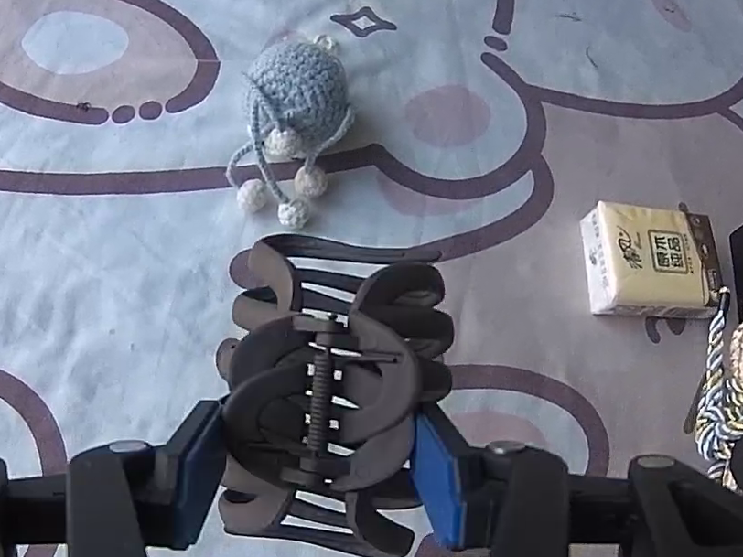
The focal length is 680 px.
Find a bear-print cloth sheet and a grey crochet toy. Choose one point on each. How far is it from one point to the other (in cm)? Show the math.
Bear-print cloth sheet: pixel (12, 271), depth ≈ 29.9 cm
Grey crochet toy: pixel (297, 101), depth ≈ 29.9 cm
Offset across the image ≈ 15.4 cm
Depth offset = 29.9 − 29.9 = 0.0 cm
Total distance = √(offset across the image² + depth offset²) = √(15.4² + 0.0²) = 15.4 cm
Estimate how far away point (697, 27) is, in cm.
43.7
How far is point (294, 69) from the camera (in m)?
0.298
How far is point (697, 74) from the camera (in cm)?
41.3
